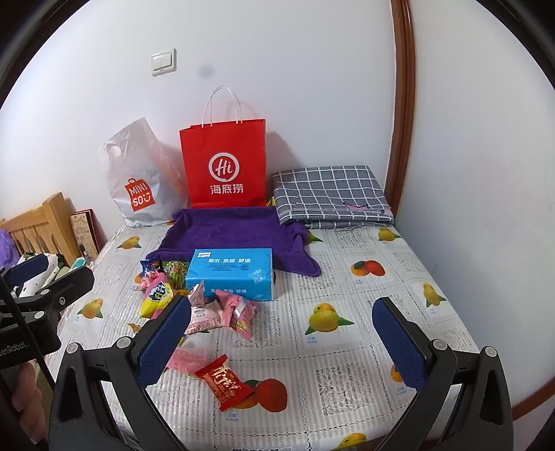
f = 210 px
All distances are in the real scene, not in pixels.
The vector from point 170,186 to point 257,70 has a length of 44.0 centimeters.
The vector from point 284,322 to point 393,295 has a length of 22.4 centimeters.
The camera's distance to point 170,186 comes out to 54.7 centimeters.
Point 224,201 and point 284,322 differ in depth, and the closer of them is point 284,322.
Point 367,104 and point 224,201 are 57.2 centimeters apart.
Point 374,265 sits 45.7 centimeters from the camera.
